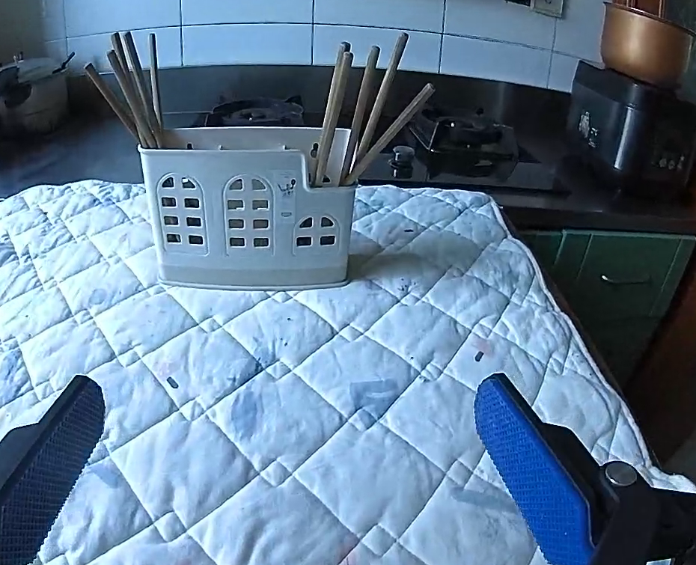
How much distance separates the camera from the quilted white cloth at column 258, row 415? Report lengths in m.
The depth is 0.319m.

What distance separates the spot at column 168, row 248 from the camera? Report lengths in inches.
Close to 16.3in.

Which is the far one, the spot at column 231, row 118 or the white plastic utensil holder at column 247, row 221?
The more distant is the spot at column 231, row 118.

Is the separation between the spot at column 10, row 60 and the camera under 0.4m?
No.

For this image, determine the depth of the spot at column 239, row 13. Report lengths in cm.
About 95.4cm.

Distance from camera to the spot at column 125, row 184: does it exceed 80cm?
No.

